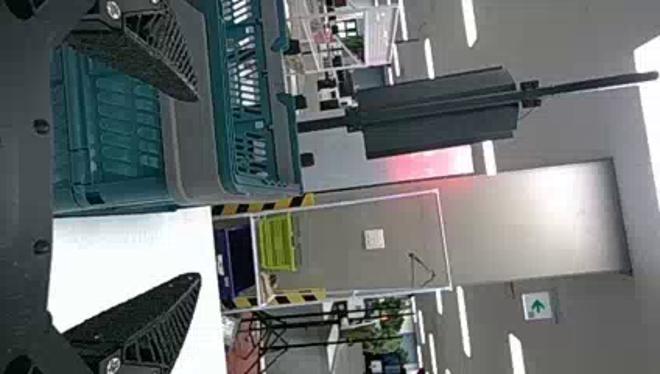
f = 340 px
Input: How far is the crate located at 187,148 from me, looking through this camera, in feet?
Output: Roughly 0.9 feet
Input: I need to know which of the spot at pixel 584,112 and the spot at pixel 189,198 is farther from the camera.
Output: The spot at pixel 584,112
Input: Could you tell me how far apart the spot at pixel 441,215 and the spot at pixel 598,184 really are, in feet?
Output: Roughly 3.3 feet
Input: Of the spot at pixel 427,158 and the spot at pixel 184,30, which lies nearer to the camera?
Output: The spot at pixel 184,30
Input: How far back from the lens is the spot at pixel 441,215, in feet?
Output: Roughly 6.8 feet
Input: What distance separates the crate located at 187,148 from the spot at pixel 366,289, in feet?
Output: Roughly 6.7 feet
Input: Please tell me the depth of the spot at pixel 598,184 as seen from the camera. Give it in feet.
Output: Roughly 6.8 feet
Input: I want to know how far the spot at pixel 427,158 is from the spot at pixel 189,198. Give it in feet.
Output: Roughly 6.9 feet
